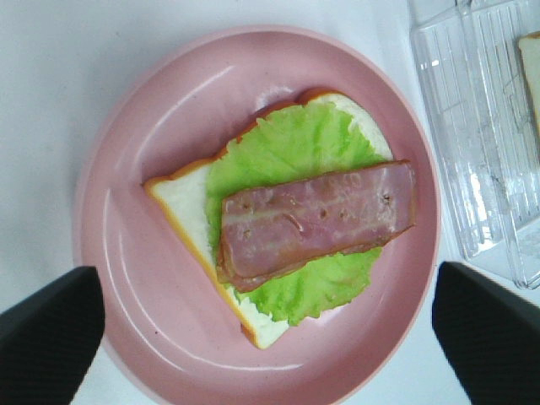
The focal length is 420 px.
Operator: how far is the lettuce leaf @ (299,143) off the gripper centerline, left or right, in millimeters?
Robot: 18 mm to the right
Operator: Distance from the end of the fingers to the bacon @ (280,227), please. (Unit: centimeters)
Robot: 9.5 cm
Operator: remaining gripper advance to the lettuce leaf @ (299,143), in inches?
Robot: 4.4 in
